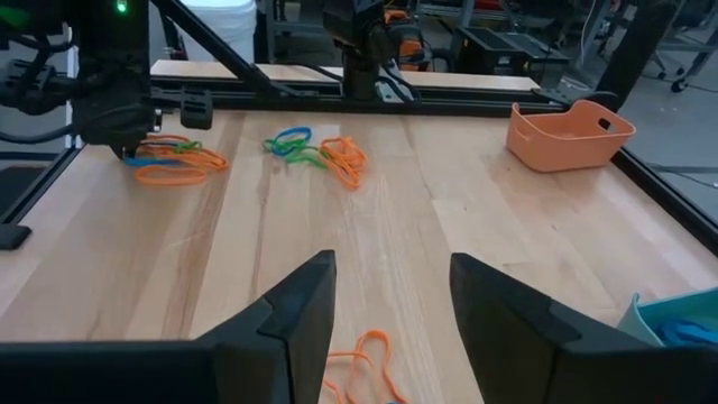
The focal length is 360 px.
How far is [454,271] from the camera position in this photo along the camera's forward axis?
10.1 centimetres

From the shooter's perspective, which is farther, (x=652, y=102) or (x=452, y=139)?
(x=652, y=102)

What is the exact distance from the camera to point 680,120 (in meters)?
2.72

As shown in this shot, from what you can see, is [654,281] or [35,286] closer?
[35,286]

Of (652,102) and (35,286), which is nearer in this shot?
(35,286)

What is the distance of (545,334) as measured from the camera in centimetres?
6.2

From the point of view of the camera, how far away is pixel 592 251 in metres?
0.38

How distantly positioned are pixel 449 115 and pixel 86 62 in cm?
47.5

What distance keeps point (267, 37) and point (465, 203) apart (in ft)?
8.21

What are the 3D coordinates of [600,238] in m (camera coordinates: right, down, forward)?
(0.267, 0.039, 0.401)

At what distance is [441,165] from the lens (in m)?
0.48

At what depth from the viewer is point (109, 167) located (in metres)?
0.42

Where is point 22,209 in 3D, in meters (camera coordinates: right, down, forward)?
(-0.335, 0.006, 0.354)

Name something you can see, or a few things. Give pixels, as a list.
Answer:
- orange band (361, 355)

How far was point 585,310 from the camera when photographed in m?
0.33

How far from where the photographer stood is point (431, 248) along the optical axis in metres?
0.37

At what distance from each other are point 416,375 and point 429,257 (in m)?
0.12

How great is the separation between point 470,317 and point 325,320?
0.04m
